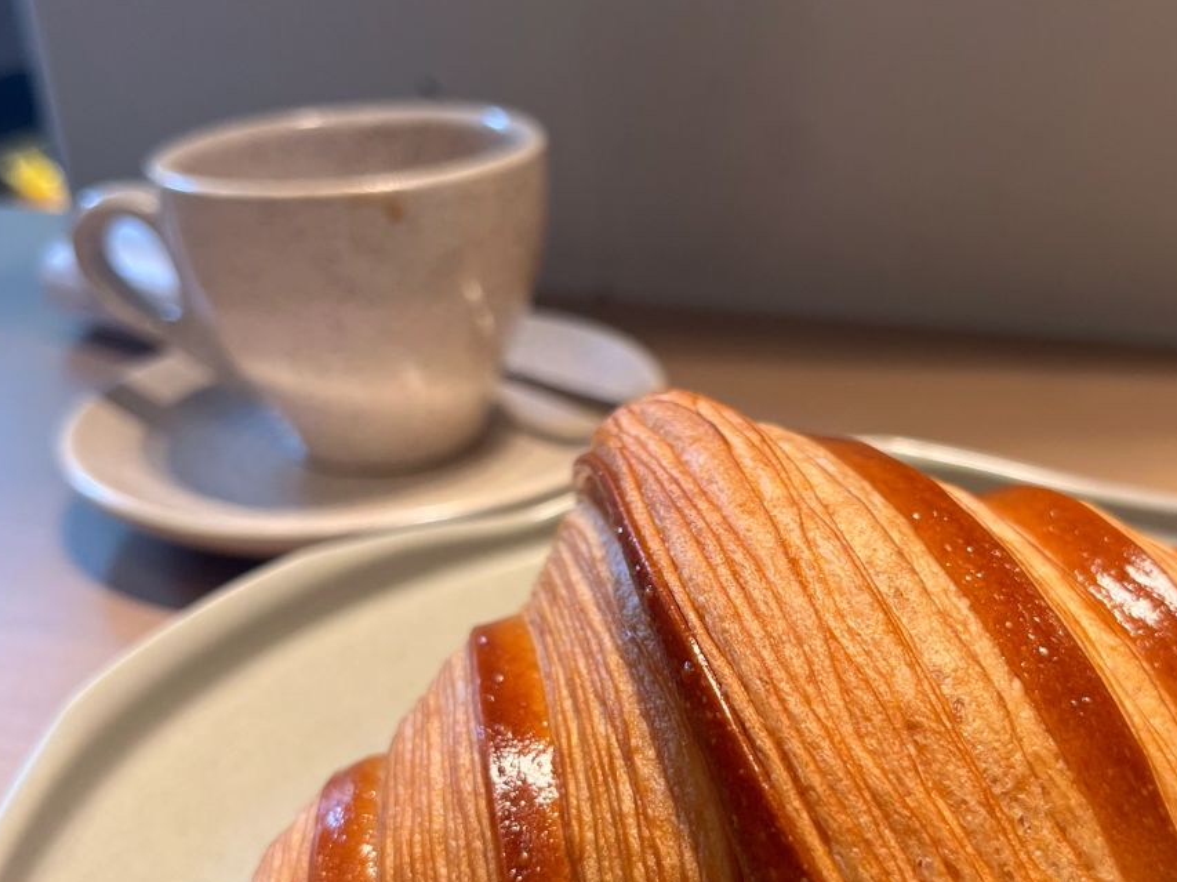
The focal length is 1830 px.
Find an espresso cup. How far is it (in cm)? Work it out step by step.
Location: (341, 267)
Edges: (72, 239), (529, 287)
Size in the image = sqrt((529 - 72)^2 + (287 - 239)^2) = 460 px
Real size: about 9.7 cm
Depth = focal length * real size / size in the image = 1830 * 9.7 / 460 = 38.6 cm
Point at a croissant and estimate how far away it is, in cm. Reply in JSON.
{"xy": [817, 823], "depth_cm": 23.3}
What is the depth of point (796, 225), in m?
0.49
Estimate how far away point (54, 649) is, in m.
0.36
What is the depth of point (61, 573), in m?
0.39
